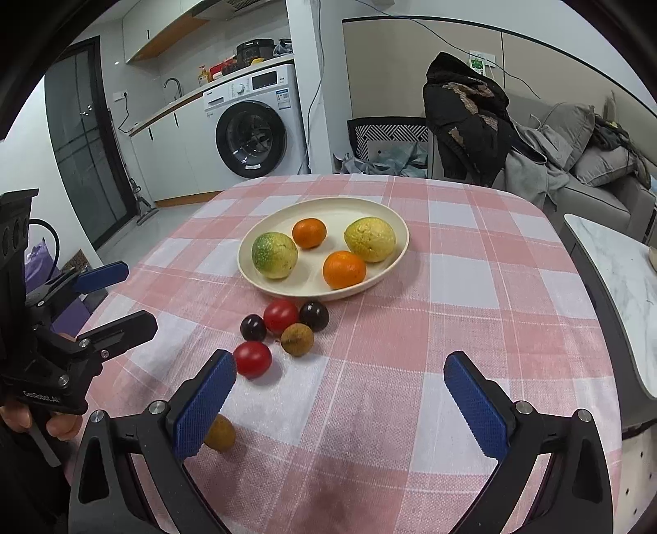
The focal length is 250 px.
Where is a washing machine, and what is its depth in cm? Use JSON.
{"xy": [254, 112], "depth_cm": 103.2}
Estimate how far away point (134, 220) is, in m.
1.715
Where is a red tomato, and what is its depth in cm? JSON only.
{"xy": [251, 356], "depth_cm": 17.3}
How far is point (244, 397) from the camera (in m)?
0.173
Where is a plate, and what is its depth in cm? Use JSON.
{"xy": [336, 212], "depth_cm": 34.6}
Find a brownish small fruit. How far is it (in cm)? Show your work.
Pixel: (297, 340)
Edge pixels: (288, 353), (306, 325)
Apparent size = √((306 - 288)² + (353 - 325)²) = 33 px
Real size ≈ 2.6 cm
Depth = focal length × real size / apparent size = 250 × 2.6 / 33 = 19.7 cm
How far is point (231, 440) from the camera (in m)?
0.137
